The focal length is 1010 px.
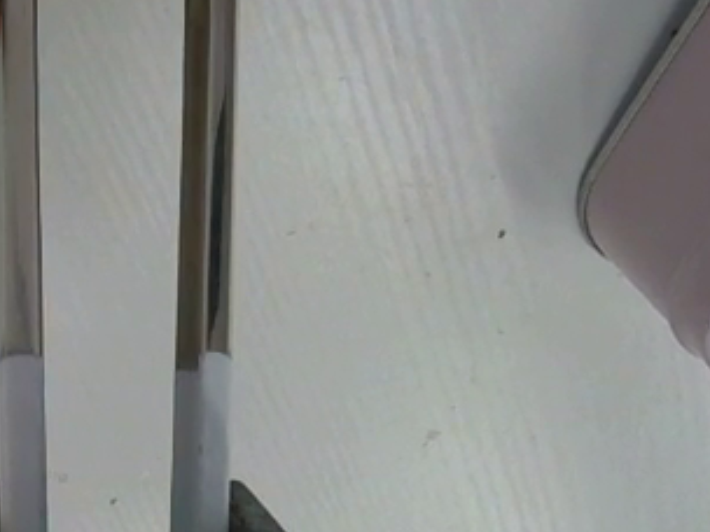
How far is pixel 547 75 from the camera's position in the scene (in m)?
0.25

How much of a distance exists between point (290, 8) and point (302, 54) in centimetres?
1.1

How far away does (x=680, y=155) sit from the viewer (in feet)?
0.79

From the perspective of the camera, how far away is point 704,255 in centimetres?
23.3

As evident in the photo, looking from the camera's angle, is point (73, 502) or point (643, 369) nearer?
point (73, 502)

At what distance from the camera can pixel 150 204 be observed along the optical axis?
0.23m

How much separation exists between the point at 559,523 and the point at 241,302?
0.13m

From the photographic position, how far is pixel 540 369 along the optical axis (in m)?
0.29

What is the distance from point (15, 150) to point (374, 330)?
0.16 metres

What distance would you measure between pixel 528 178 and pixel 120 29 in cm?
10.6

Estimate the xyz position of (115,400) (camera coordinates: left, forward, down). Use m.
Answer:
(0.061, 0.251, 0.034)

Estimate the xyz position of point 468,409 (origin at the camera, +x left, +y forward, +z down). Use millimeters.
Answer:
(-29, 287, 40)

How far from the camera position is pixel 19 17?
118mm

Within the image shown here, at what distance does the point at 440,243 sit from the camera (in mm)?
262

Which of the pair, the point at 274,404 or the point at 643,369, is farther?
the point at 643,369

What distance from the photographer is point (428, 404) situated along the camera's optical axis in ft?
0.93

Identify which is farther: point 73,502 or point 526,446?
point 526,446

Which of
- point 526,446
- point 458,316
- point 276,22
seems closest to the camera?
point 276,22

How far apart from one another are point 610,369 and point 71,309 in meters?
0.15

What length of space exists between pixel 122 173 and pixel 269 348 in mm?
61

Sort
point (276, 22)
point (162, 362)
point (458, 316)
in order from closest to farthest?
point (276, 22)
point (162, 362)
point (458, 316)

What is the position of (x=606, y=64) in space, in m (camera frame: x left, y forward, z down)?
(-0.055, 0.255, -0.046)

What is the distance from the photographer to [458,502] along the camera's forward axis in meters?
0.30
